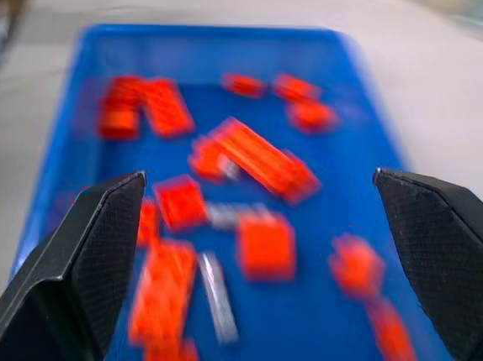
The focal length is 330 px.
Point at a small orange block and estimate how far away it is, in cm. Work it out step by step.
Pixel: (178, 195)
Opposite edges: (160, 210), (202, 196)
Apparent span = sqrt((202 - 160)^2 + (210 - 196)^2) = 44 px
Actual span ≈ 3.2 cm
Depth = focal length * actual span / apparent span = 330 * 3.2 / 44 = 24.0 cm
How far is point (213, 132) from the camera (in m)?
0.28
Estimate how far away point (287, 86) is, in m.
0.31
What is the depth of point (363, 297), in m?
0.20
